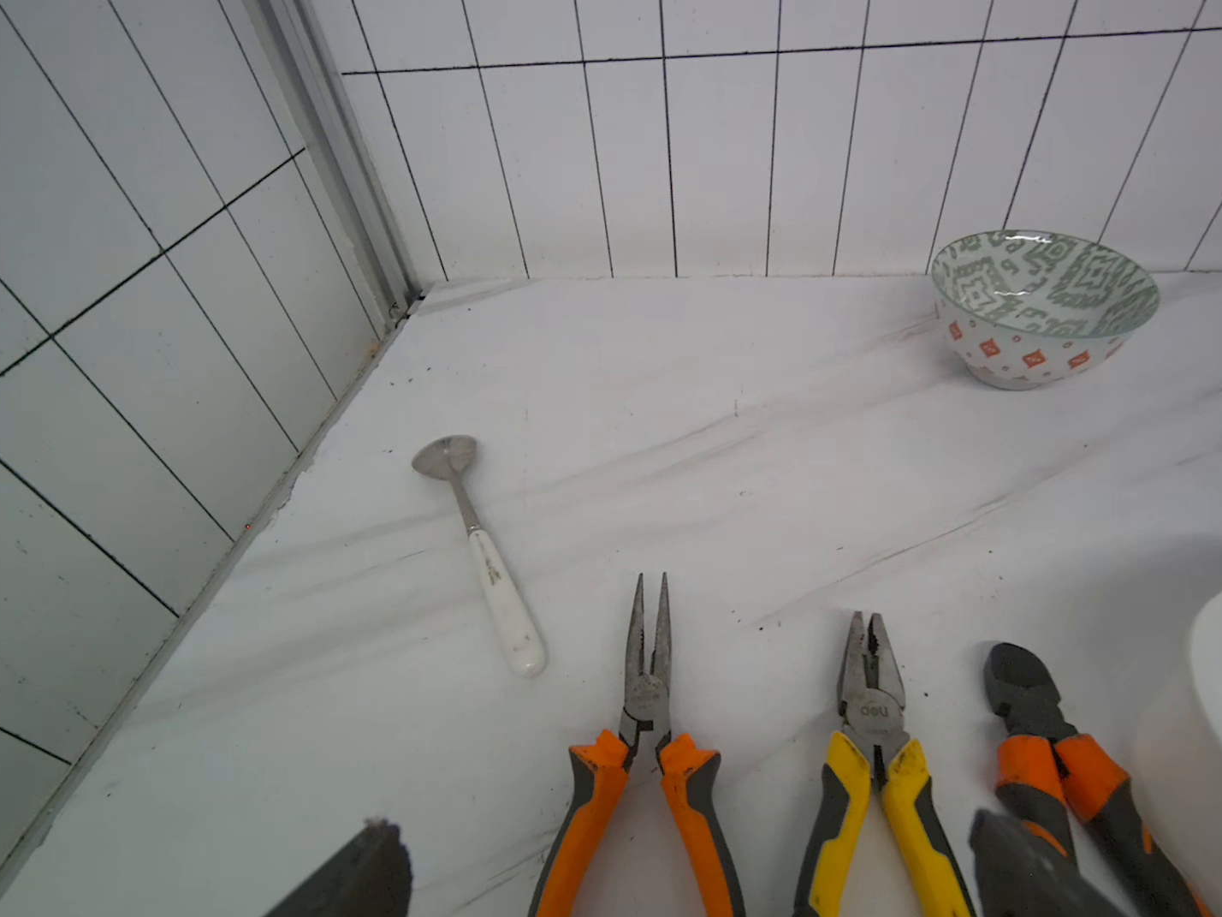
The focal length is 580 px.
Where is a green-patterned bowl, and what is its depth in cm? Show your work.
Position in the image: (1047, 297)
Edges: (945, 329), (1140, 267)
Size in the image = sqrt((1140 - 945)^2 + (329 - 267)^2) = 205 px
Physical size ≈ 12.0 cm
Distance from the camera = focal length * physical size / size in the image = 580 * 12.0 / 205 = 34.0 cm
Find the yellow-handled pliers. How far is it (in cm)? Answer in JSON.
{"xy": [875, 758], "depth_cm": 21.0}
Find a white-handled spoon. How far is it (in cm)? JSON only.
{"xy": [441, 461], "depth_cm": 33.4}
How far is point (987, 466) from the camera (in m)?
0.309
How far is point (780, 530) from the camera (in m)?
0.289
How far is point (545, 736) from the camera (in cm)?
22.8
